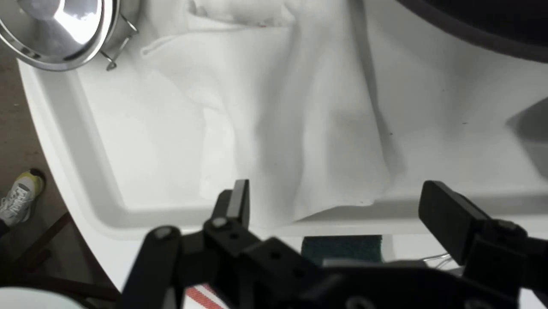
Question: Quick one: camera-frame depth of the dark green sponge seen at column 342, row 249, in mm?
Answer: 256 millimeters

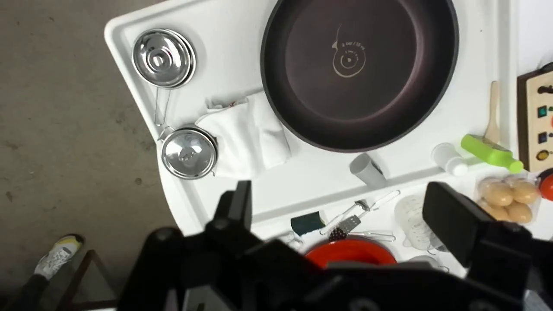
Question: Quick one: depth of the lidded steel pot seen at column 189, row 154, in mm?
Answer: 590 millimeters

